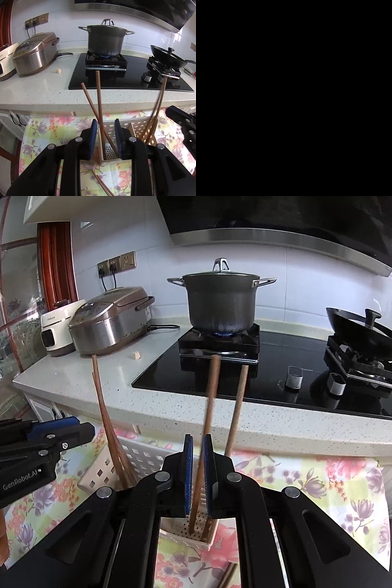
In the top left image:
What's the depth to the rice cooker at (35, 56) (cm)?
36.4 centimeters.
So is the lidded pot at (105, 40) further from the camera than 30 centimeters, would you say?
Yes.
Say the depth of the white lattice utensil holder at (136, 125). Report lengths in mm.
209 millimeters.
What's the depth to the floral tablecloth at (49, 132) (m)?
0.303 meters.
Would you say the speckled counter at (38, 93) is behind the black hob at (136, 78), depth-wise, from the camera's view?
No.
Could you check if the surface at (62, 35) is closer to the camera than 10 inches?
No.
